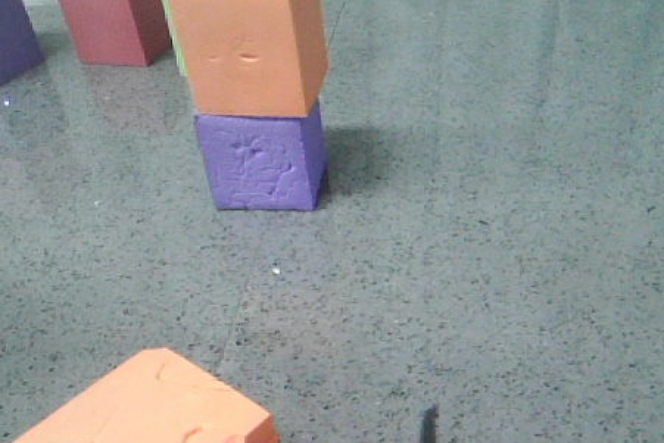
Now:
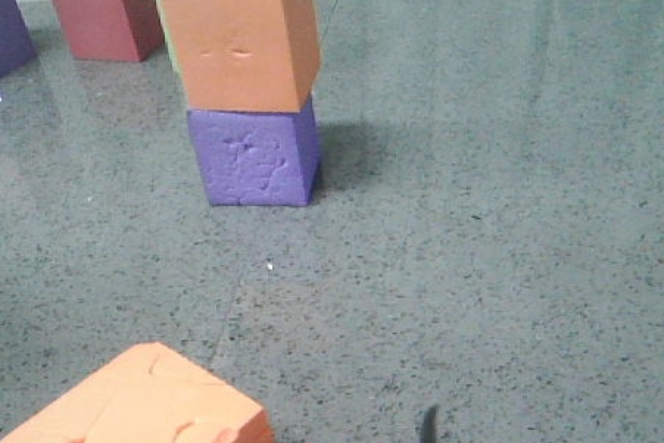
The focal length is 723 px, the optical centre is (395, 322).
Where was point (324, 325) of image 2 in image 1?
[330, 330]
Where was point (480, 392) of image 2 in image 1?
[487, 398]
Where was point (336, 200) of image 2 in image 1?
[342, 205]
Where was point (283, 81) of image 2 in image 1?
[291, 86]
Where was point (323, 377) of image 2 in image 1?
[329, 382]
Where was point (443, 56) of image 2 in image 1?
[450, 61]
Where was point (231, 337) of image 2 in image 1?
[238, 342]
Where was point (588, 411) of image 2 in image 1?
[595, 417]
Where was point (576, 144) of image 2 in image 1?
[583, 149]
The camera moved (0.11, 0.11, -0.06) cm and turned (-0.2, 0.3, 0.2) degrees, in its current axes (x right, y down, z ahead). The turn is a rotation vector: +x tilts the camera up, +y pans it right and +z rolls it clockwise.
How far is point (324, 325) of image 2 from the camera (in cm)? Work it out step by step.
Same point in image 1: (330, 330)
Lens distortion: small
With the camera's turn undone = (330, 330) rotated by (0.2, -0.3, -0.2) degrees = (326, 328)
Disparity in y = 328 − 325 = 3 px, too small to triangulate
Estimated depth ≈ 35.0 cm
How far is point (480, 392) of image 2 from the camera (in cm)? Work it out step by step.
Same point in image 1: (487, 398)
Lens distortion: small
With the camera's turn undone = (487, 398) rotated by (0.2, -0.3, -0.2) degrees = (483, 395)
Disparity in x = 483 − 480 = 3 px, too small to triangulate
Estimated depth ≈ 31.5 cm
